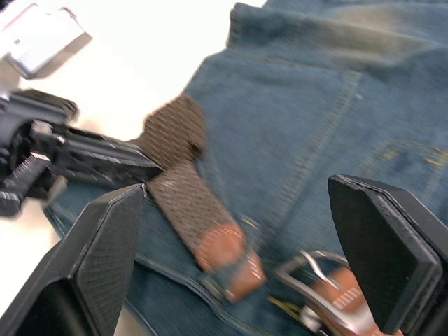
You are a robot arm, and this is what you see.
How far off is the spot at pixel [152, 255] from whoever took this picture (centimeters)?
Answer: roughly 15.7 centimeters
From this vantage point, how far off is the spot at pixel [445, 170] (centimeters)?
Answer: roughly 16.3 centimeters
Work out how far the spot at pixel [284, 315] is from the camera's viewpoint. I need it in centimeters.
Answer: roughly 12.7 centimeters
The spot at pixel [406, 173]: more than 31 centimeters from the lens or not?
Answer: no
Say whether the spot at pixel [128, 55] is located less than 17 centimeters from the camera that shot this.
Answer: no
